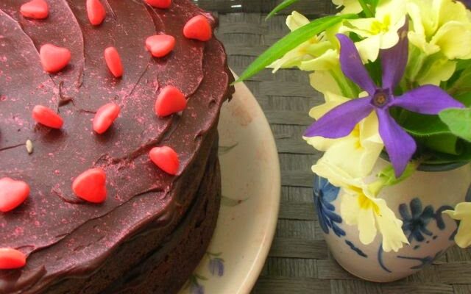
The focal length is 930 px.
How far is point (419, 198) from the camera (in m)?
0.313
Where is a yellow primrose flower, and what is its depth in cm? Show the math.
Location: (364, 208)
Endpoints: (319, 159), (400, 248)
Size in pixels = √((400 - 319)² + (248 - 159)²) = 120 px
Physical size ≈ 3.7 cm
Distance from the camera = focal length · physical size / size in pixels = 930 · 3.7 / 120 = 28.7 cm
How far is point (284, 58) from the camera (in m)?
0.295
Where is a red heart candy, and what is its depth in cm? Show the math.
Location: (90, 186)
Endpoints: (79, 197), (104, 173)
Size in pixels = √((104 - 79)² + (197 - 173)²) = 35 px
Physical size ≈ 1.1 cm
Distance from the camera = focal length · physical size / size in pixels = 930 · 1.1 / 35 = 29.2 cm
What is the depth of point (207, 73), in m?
0.332
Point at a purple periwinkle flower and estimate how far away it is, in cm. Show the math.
Location: (381, 100)
Endpoints: (315, 122), (464, 106)
Size in pixels = √((464 - 315)² + (122 - 106)²) = 150 px
Physical size ≈ 4.4 cm
Distance from the camera = focal length · physical size / size in pixels = 930 · 4.4 / 150 = 27.3 cm
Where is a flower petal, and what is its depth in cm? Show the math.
Location: (426, 100)
Endpoints: (393, 100), (464, 105)
Size in pixels = √((464 - 393)² + (105 - 100)²) = 71 px
Physical size ≈ 2.0 cm
Distance from the camera = focal length · physical size / size in pixels = 930 · 2.0 / 71 = 26.2 cm
